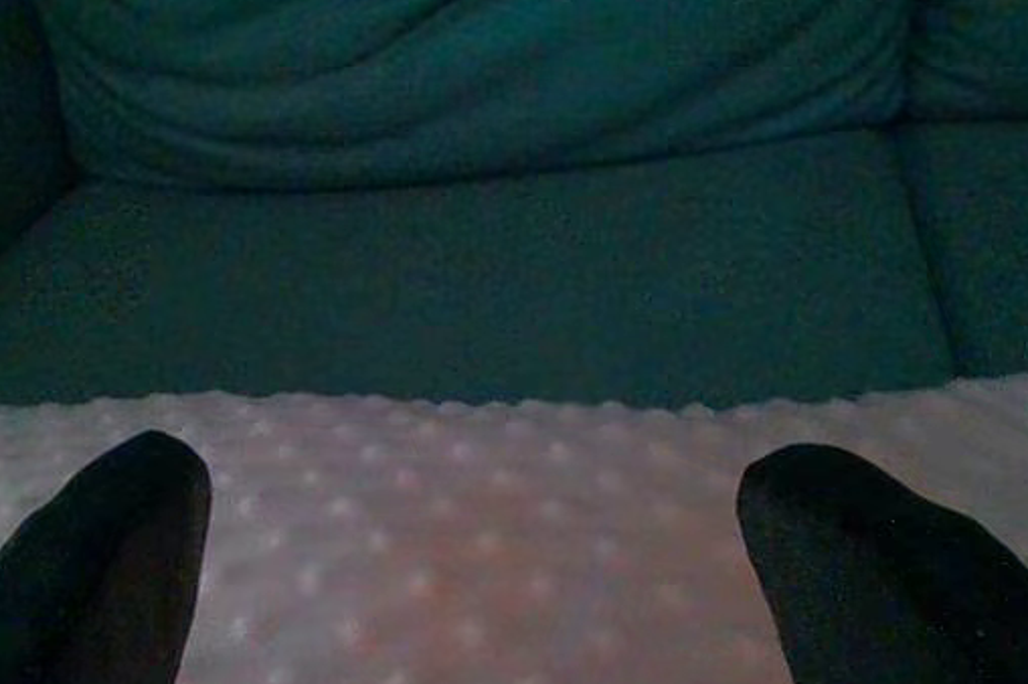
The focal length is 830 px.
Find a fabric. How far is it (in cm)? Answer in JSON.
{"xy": [262, 63], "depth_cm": 45.5}
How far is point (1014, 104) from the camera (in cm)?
40.8
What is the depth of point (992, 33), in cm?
40.3
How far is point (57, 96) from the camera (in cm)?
53.2
